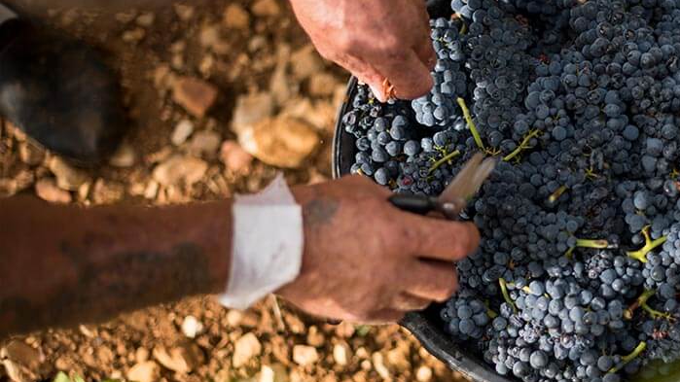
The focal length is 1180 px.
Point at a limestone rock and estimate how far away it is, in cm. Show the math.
Position in the image: (280, 141)
Edges: (239, 140), (320, 142)
Size in the image = sqrt((320 - 239)^2 + (142 - 140)^2) = 81 px
Real size: about 7.4 cm
Depth = focal length * real size / size in the image = 1180 * 7.4 / 81 = 107.8 cm
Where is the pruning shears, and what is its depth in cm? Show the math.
Position in the image: (450, 191)
Edges: (403, 210), (495, 166)
Size in the image = sqrt((495 - 403)^2 + (210 - 166)^2) = 102 px
Real size: about 6.4 cm
Depth = focal length * real size / size in the image = 1180 * 6.4 / 102 = 74.0 cm
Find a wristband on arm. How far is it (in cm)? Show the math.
Position in the image: (264, 244)
Edges: (244, 308), (282, 176)
Size in the image = sqrt((282 - 244)^2 + (308 - 176)^2) = 137 px
Real size: about 8.1 cm
Depth = focal length * real size / size in the image = 1180 * 8.1 / 137 = 69.8 cm
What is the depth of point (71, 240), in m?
0.68
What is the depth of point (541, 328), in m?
0.78
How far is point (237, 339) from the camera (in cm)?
105.1
